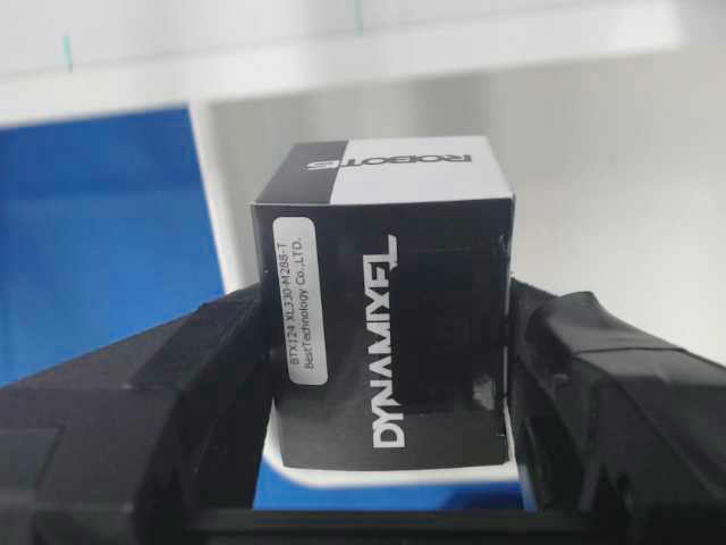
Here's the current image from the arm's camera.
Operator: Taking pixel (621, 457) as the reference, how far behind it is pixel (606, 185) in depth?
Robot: 25.0 cm
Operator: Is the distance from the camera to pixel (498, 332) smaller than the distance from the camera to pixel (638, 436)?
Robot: Nope
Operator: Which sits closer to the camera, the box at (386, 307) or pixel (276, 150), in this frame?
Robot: The box at (386, 307)
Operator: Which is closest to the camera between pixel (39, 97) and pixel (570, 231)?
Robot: Pixel (39, 97)
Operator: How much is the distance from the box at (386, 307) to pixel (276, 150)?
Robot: 20.6 cm
